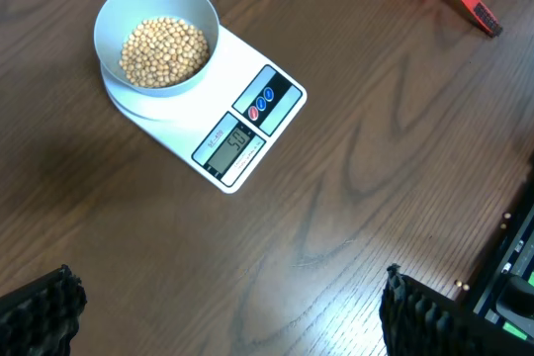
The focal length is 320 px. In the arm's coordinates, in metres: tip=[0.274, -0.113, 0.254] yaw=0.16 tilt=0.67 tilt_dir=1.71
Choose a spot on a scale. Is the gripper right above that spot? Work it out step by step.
Scale: pixel (218, 124)
Spot straight below the gripper: (229, 258)
Offset right in the picture ≈ -0.014 m
Offset up in the picture ≈ 0.145 m
Picture right, in the arm's axes = (cos(yaw), sin(yaw)) = (cos(0.16), sin(0.16)) = (0.987, 0.159)
Picture up, in the arm's axes = (-sin(yaw), cos(yaw)) = (-0.159, 0.987)
Move = offset right × picture right + offset up × picture up = -0.014 × (0.987, 0.159) + 0.145 × (-0.159, 0.987) = (-0.037, 0.141) m
New position = tip + move = (0.274, -0.113) + (-0.037, 0.141) = (0.237, 0.028) m
Length of the move = √((-0.037)² + 0.141²) = 0.146 m
Lined up (within 0.02 m)? 0.146 ≥ 0.02, so no
